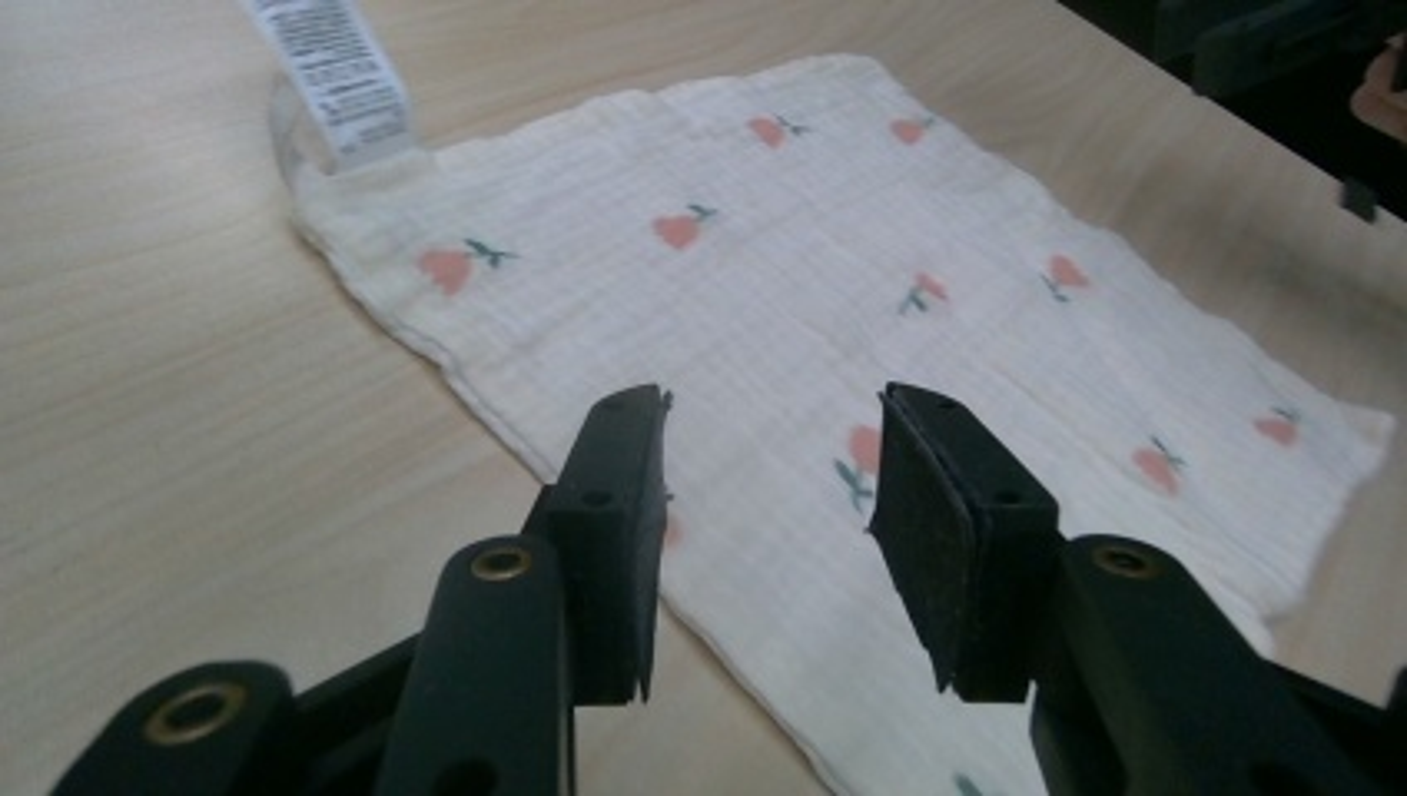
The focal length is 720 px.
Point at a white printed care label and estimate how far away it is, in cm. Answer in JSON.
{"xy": [320, 38], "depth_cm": 22.3}
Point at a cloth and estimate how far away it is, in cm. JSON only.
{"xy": [754, 240], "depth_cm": 25.7}
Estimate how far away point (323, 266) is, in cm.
19.9
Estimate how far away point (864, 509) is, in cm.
20.2
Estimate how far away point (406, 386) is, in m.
0.184
